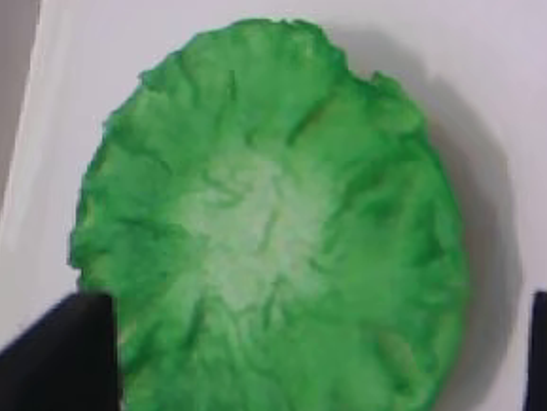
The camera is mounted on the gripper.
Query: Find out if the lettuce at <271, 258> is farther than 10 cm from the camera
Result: Yes.
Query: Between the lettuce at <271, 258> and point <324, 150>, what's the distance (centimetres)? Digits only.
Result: 3.0
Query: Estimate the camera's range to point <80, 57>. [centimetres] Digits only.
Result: 30.1
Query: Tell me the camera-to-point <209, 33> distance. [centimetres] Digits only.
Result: 23.9
